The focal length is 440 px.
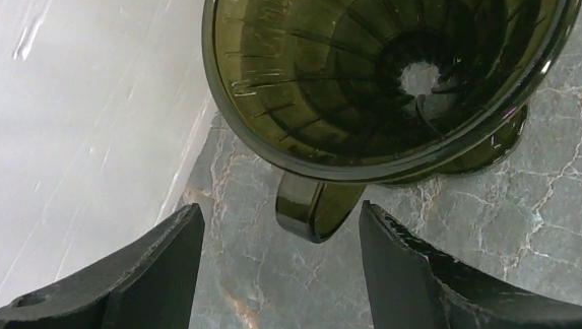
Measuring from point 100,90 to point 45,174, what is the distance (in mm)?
44

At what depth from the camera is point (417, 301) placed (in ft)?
0.29

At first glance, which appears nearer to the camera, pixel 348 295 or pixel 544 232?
pixel 544 232

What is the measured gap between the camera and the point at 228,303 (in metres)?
0.22

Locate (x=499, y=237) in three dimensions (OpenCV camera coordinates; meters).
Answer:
(0.080, 0.028, 0.169)

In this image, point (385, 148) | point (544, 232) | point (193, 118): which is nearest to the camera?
point (385, 148)

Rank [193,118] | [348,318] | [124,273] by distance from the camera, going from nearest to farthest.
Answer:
1. [124,273]
2. [348,318]
3. [193,118]

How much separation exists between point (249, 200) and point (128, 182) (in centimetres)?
6.4

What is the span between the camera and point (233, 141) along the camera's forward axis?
9.24 inches

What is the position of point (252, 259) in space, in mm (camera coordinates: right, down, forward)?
(-19, 48, 220)

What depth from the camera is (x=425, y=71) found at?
19.0 cm

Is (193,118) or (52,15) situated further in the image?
(193,118)

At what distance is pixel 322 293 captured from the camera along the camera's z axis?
0.658ft

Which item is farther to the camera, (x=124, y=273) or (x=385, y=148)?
(x=385, y=148)

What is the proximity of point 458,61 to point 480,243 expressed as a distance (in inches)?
2.83

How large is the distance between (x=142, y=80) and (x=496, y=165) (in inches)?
6.37

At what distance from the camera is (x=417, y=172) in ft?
0.35

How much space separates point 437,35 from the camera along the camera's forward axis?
17.7 centimetres

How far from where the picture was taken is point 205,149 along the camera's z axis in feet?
0.80

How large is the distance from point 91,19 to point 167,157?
0.279 ft

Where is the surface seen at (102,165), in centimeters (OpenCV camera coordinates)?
(-9.2, 0.0, 21.1)

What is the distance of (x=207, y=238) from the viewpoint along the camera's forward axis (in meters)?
0.23

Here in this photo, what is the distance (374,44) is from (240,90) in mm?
74
